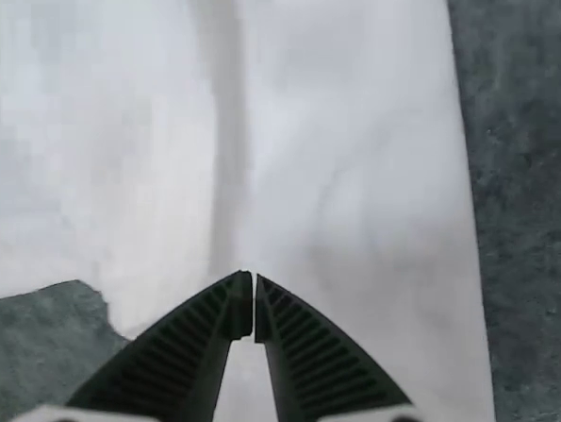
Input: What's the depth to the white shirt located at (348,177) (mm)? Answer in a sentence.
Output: The white shirt located at (348,177) sits 140 millimeters from the camera.
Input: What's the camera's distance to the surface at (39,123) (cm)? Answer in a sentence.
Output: The surface at (39,123) is at a depth of 13.4 centimeters.
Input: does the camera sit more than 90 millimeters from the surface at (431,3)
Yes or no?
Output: Yes
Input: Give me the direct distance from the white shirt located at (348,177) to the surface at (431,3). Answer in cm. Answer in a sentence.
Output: The white shirt located at (348,177) and the surface at (431,3) are 5.5 centimeters apart.
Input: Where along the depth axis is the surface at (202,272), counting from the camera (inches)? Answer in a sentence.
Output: The camera is separated from the surface at (202,272) by 6.1 inches.
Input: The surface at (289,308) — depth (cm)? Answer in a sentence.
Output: The surface at (289,308) sits 11.1 centimeters from the camera.
